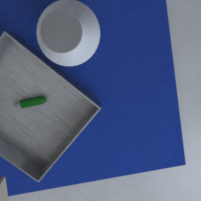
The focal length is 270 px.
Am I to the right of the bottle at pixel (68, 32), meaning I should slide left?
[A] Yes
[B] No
[A] Yes

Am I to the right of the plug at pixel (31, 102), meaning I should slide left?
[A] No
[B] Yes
[B] Yes

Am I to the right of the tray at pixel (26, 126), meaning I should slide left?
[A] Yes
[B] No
[A] Yes

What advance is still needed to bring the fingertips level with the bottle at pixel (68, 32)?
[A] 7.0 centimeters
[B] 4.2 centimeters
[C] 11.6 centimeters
[C] 11.6 centimeters

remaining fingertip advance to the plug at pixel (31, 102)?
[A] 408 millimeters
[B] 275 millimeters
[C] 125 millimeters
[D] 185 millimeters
[B] 275 millimeters

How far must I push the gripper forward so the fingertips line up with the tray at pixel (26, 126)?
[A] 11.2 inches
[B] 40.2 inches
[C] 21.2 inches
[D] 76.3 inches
[A] 11.2 inches

